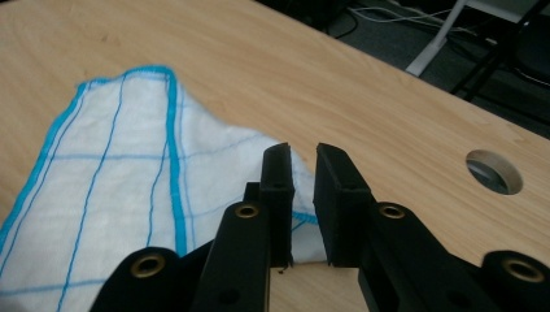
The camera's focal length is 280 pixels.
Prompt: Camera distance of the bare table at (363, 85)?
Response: Looks like 0.315m.

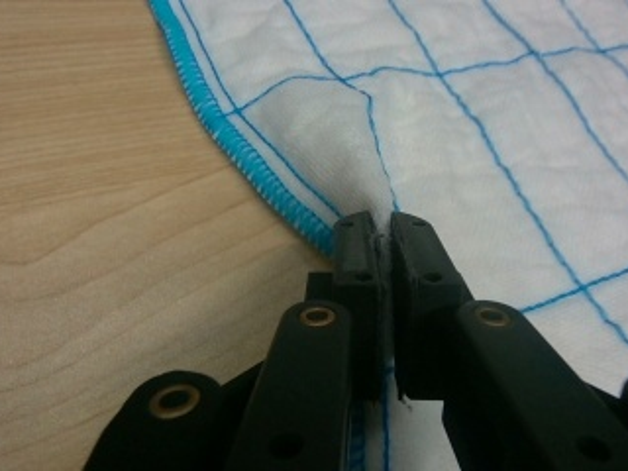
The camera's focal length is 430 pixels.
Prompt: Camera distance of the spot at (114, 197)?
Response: Looks like 0.120m.

